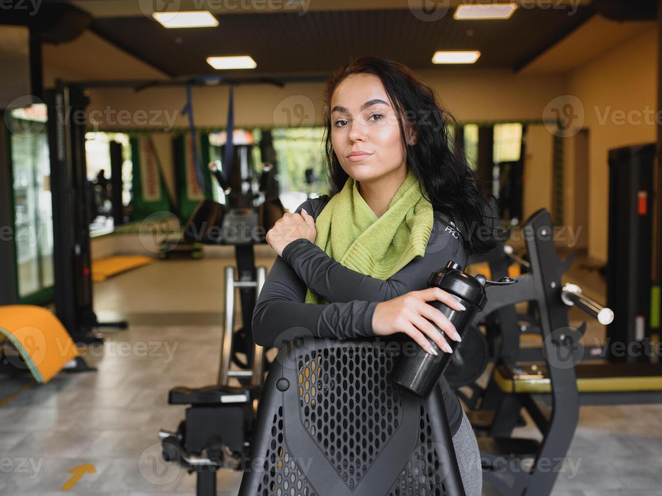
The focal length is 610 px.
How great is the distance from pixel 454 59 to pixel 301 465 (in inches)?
367

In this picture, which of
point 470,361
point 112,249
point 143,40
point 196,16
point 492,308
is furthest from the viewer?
point 112,249

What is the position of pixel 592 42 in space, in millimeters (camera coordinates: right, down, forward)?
(3525, -2777, 8279)

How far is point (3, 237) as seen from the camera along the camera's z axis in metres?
5.16

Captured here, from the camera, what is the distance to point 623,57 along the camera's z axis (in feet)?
27.0

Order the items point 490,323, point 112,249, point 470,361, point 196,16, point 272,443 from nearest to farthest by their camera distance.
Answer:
point 272,443 → point 470,361 → point 490,323 → point 196,16 → point 112,249

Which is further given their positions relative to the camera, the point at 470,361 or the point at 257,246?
the point at 257,246

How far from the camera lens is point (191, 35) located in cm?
761

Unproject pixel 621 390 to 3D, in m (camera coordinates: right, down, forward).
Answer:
(1.24, 0.61, 2.62)

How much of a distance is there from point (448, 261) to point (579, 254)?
9925 millimetres

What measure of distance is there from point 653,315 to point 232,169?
277 centimetres

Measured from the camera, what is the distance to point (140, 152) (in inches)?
450

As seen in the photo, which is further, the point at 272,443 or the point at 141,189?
the point at 141,189

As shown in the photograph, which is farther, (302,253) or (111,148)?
(111,148)

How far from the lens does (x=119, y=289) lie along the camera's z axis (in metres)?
7.73

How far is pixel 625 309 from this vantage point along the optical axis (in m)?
3.93

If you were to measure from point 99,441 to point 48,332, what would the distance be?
880 millimetres

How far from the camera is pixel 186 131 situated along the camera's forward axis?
11248 millimetres

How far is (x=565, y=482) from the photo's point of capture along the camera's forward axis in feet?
8.67

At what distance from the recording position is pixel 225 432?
7.21 ft

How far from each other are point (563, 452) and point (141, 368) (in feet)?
9.94

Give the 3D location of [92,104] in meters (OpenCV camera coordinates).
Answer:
(-3.96, -2.40, 10.18)

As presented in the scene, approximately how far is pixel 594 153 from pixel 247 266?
7.88m
